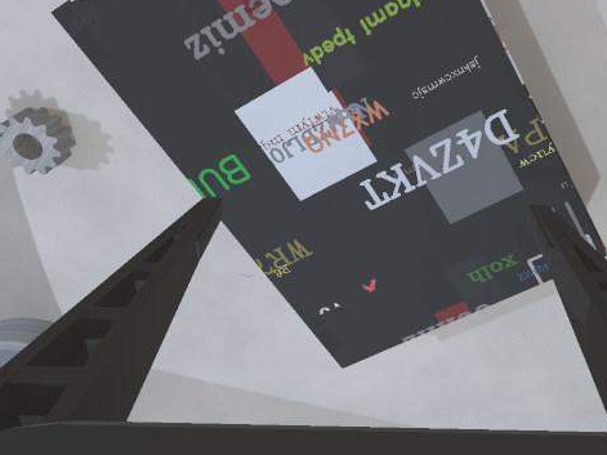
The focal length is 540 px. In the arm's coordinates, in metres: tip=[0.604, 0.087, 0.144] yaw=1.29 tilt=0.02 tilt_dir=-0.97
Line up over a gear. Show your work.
Gear: at (27, 147)
Going straight down, the gripper lands at: (378, 126)
Gap right in the picture ≈ -0.162 m
Gap up in the picture ≈ -0.026 m
Picture right, in the arm's axes = (cos(yaw), sin(yaw)) = (cos(1.29), sin(1.29)) = (0.277, 0.961)
Picture up, in the arm's axes = (-sin(yaw), cos(yaw)) = (-0.961, 0.277)
Move = gap right × picture right + gap up × picture up = -0.162 × (0.277, 0.961) + (-0.026) × (-0.961, 0.277) = (-0.020, -0.163) m
Goal = tip + move = (0.604, 0.087) + (-0.020, -0.163) = (0.584, -0.076) m
Length of the move = √((-0.020)² + (-0.163)²) = 0.164 m
Lined up before moving (within 0.02 m)? 0.164 ≥ 0.02, so no
